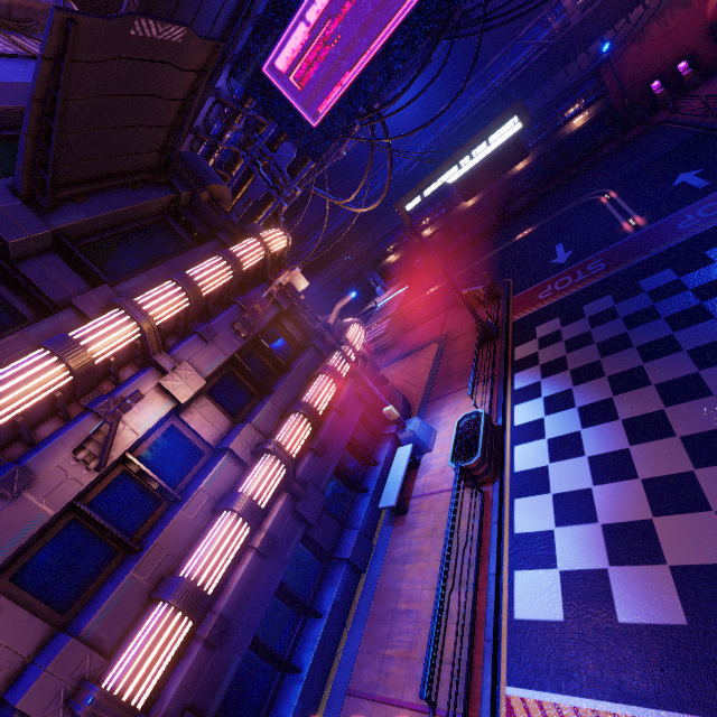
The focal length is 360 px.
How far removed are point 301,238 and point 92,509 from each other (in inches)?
1728

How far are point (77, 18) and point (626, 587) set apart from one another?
43.0 feet

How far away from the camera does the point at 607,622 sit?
6.10 m

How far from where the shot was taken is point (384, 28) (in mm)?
12070

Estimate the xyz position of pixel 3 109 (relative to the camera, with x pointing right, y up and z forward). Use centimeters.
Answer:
(-838, 589, 848)

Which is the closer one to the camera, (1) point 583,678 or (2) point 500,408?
(1) point 583,678

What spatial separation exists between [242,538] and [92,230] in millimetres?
8464

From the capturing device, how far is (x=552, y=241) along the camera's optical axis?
20.9m

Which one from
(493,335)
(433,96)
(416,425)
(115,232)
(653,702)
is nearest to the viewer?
(653,702)

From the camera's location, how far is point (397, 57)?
12.6 meters

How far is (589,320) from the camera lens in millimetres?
12836

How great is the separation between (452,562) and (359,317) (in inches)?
1374

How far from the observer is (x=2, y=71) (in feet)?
28.8

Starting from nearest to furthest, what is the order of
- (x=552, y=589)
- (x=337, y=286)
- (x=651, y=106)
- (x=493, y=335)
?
(x=552, y=589)
(x=493, y=335)
(x=651, y=106)
(x=337, y=286)

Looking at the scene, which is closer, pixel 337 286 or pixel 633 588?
pixel 633 588

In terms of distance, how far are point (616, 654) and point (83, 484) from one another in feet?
31.6

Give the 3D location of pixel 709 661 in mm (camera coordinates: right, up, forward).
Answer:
(4941, -4263, 5043)

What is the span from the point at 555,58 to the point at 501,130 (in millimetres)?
24109

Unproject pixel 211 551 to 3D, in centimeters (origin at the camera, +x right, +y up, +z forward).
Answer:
(-289, -379, 704)

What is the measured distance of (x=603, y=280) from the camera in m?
14.3

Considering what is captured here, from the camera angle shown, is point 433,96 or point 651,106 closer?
point 651,106

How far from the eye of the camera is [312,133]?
14.8 meters

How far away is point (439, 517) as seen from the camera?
10117 mm
